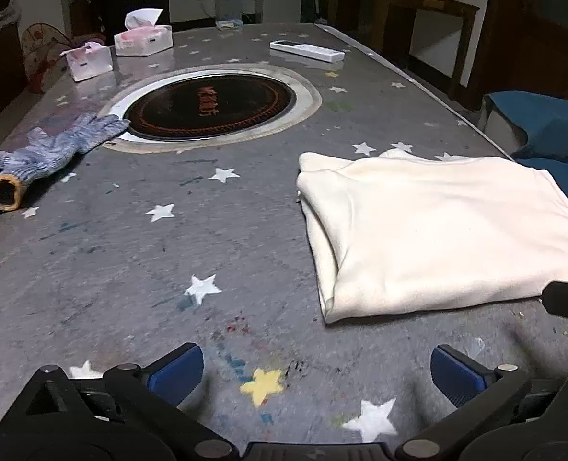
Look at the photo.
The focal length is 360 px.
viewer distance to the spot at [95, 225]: 11 inches
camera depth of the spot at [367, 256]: 8 inches
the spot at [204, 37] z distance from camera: 31 inches
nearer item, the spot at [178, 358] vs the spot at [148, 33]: The spot at [178, 358]
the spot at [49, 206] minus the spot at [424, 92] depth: -9 inches
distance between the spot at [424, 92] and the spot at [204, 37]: 22 inches
